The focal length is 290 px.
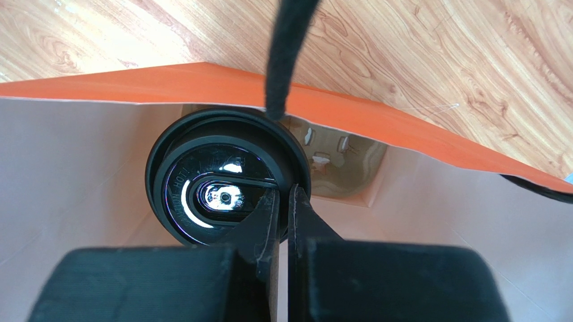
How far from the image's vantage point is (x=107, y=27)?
30.1 centimetres

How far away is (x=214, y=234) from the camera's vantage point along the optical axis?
149mm

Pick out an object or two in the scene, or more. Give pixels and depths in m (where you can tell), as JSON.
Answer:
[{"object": "takeout coffee", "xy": [215, 181], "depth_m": 0.144}, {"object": "black handle cord", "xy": [286, 53]}, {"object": "open orange paper bag", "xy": [168, 80]}]

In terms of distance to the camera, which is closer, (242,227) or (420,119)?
(242,227)

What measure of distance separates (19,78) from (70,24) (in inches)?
3.36

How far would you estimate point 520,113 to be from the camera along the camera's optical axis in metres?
0.347

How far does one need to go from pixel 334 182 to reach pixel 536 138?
25.8 centimetres

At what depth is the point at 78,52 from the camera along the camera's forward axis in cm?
30.8

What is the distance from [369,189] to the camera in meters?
0.368

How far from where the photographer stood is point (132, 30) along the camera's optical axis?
0.995 ft

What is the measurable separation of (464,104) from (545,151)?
0.434 ft

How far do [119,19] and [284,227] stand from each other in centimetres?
30.2

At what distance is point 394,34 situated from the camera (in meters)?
0.313

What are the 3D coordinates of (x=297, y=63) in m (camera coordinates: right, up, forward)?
(0.016, 0.108, 0.321)

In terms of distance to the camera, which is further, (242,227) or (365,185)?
(365,185)

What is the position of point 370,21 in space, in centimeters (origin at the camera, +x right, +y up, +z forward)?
(9.5, 14.9, 30.8)

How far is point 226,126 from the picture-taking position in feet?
0.468

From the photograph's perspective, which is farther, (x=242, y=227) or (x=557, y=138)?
(x=557, y=138)
